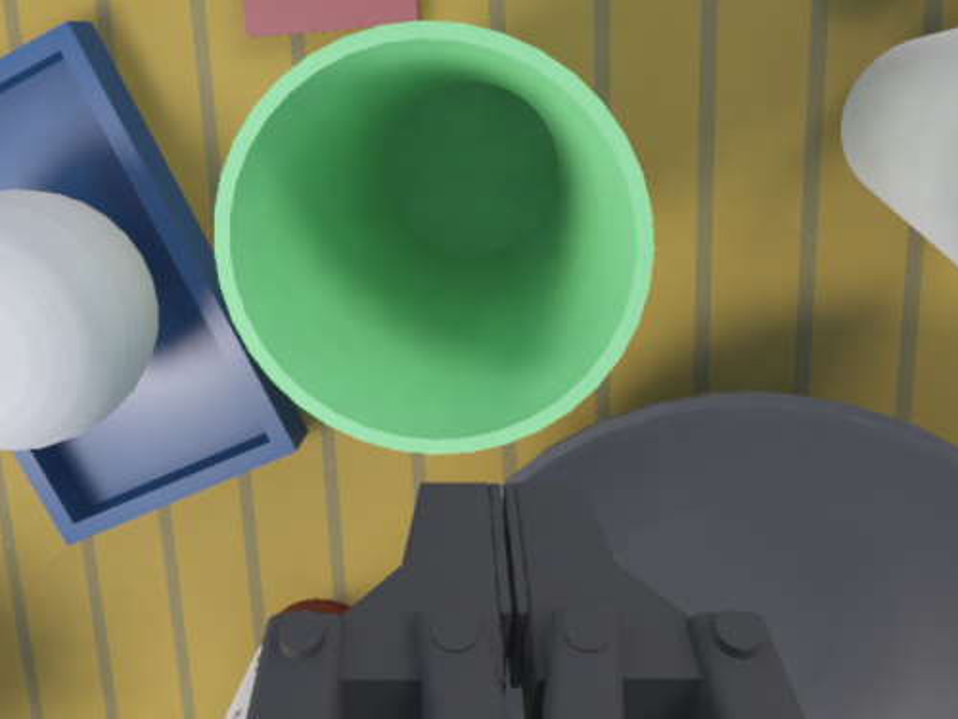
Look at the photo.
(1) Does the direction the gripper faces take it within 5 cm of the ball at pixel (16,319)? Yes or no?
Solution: no
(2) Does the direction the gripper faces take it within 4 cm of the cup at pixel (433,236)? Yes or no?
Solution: no
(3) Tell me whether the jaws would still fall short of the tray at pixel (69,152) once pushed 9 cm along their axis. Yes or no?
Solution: yes
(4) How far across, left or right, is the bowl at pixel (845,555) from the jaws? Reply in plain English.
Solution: The left/right gap between the gripper fingers and the bowl at pixel (845,555) measures 0.122 m right.
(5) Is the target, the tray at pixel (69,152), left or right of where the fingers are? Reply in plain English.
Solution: To reach the tray at pixel (69,152), the hand has to go left.
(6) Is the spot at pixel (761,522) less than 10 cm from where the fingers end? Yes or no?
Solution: no
